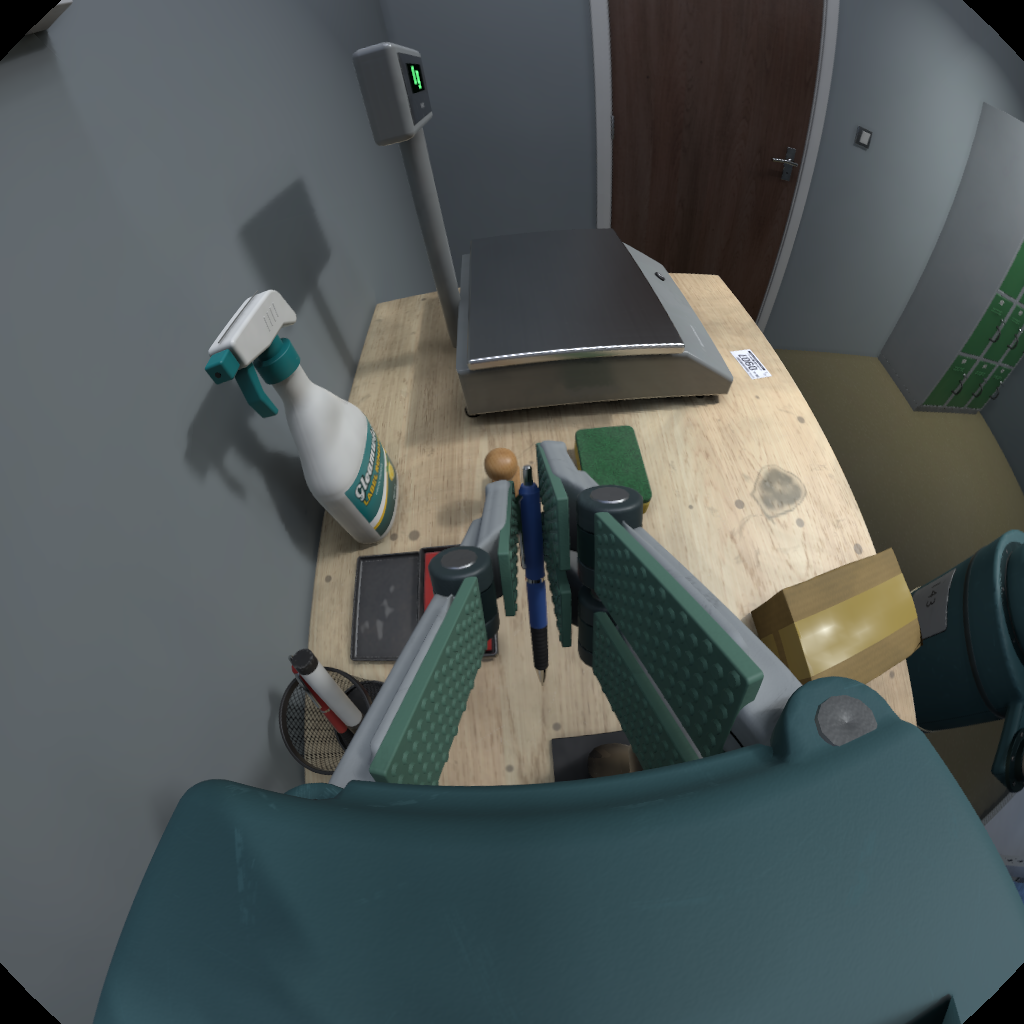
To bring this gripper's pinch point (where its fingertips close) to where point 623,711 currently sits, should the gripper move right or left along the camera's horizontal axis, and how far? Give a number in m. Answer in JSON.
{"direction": "right", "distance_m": 0.024}

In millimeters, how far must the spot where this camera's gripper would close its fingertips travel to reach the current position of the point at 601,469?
244

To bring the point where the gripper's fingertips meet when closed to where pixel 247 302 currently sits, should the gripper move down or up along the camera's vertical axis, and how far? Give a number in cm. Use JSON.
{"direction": "up", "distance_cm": 14.9}

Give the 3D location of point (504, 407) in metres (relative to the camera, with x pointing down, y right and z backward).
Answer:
(-0.121, -0.009, -0.467)

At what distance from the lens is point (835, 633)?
259 mm

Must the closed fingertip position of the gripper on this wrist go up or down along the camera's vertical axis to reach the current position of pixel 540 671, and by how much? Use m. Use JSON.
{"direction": "down", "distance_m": 0.089}

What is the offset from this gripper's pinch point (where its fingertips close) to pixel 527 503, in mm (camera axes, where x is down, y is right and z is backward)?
(-9, -1, -11)

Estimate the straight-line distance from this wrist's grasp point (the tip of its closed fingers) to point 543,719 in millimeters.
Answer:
229

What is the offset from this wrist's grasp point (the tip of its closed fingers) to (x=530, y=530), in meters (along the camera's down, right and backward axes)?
(0.003, 0.001, -0.017)

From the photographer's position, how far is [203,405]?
0.838 feet

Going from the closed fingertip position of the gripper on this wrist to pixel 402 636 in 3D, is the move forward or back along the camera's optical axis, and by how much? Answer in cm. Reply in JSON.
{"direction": "forward", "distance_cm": 19.3}

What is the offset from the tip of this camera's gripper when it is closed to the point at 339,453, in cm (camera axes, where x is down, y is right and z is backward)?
(-5.5, -15.3, -14.8)

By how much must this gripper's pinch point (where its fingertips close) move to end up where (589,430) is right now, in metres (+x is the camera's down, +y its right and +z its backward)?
(-0.092, 0.074, -0.250)

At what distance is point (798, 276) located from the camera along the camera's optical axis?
1356 millimetres

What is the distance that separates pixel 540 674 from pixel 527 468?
0.419 ft

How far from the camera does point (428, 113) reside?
0.946ft

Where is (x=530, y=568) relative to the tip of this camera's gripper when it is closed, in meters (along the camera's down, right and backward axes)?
(0.023, 0.001, -0.026)

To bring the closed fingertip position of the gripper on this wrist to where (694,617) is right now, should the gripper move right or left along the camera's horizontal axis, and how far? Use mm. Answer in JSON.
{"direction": "right", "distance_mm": 24}
